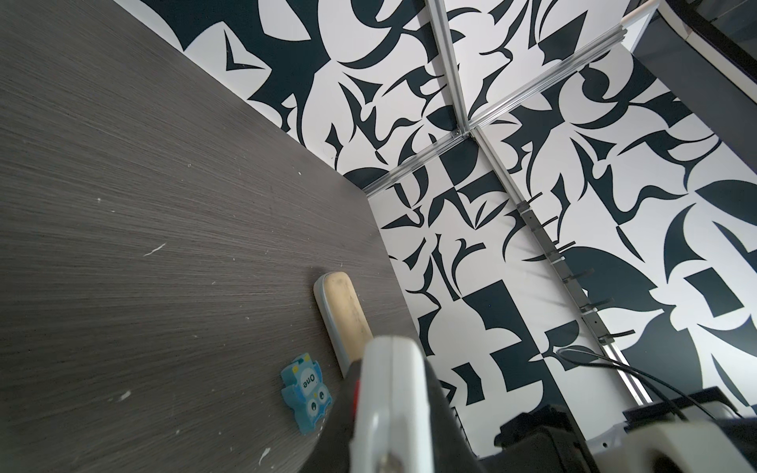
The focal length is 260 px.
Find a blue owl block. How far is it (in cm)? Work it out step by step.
Pixel: (306, 393)
Opposite edges: (291, 363), (319, 418)
Size in pixels = √((319 - 291)² + (418 - 363)²) = 62 px
Physical size ≈ 6.9 cm
Depth = focal length · physical size / size in pixels = 260 · 6.9 / 62 = 28.9 cm
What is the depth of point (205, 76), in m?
0.438
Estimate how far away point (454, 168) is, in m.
0.934
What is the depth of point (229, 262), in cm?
31.9
